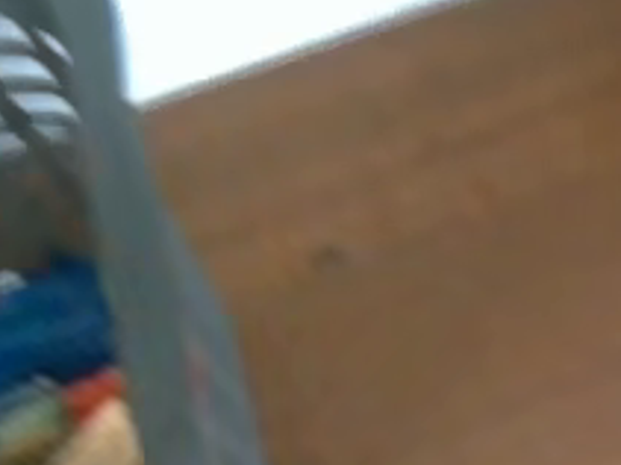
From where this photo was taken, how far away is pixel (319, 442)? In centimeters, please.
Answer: roughly 53.6 cm
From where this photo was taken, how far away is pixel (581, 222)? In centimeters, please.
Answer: roughly 55.1 cm
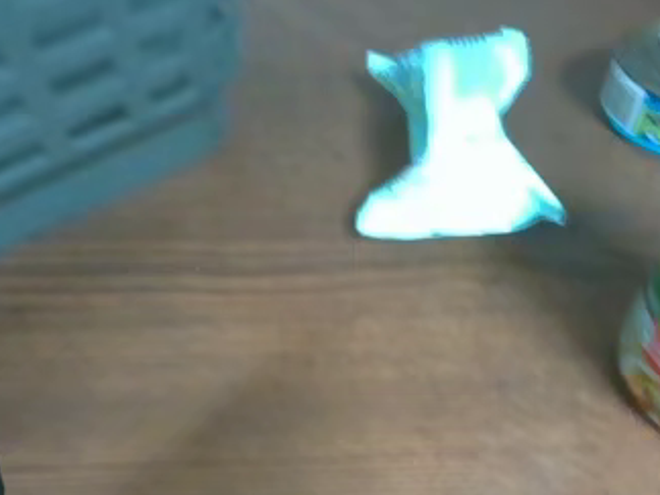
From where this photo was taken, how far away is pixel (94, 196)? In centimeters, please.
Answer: roughly 30.4 cm
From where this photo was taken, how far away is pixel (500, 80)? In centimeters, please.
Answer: roughly 31.7 cm
